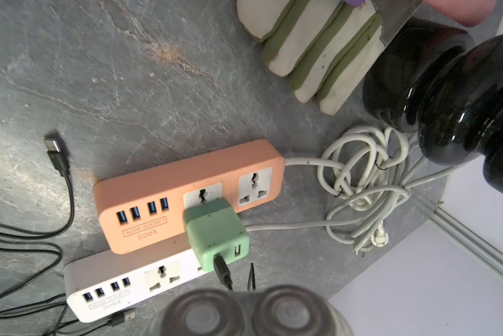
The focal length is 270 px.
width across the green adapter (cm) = 4
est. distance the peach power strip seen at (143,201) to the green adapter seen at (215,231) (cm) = 6
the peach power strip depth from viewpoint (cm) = 20
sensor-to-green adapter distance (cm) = 20
